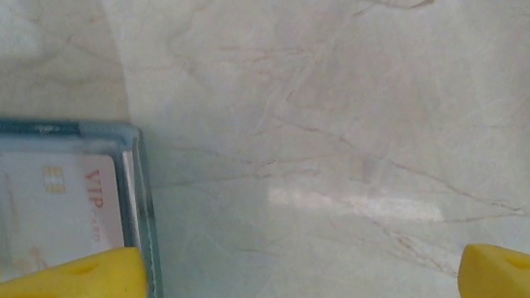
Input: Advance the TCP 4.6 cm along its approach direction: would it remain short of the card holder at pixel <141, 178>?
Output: yep
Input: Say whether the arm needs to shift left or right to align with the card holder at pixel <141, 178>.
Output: Left, that's it.
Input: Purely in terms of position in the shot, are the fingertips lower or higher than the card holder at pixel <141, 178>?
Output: In the shot, the fingertips appear lower than the card holder at pixel <141, 178>.
